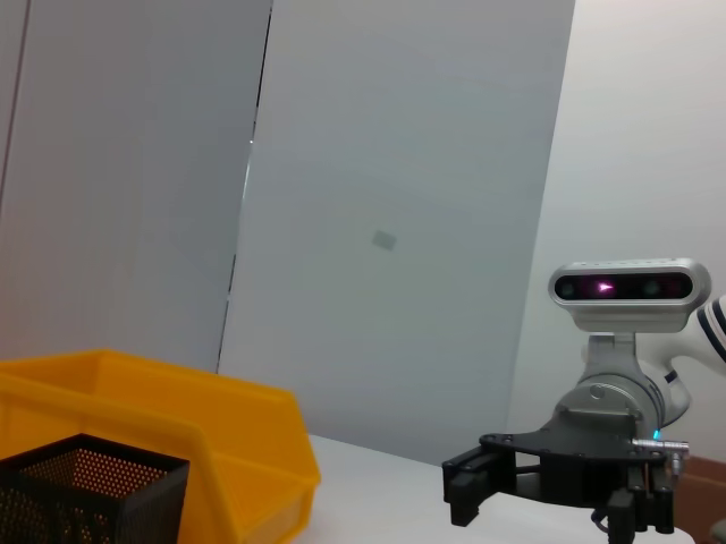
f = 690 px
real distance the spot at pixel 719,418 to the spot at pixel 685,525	444 mm.
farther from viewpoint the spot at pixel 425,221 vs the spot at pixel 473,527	The spot at pixel 425,221.
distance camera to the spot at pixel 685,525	2357 mm.
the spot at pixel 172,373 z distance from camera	570 mm.
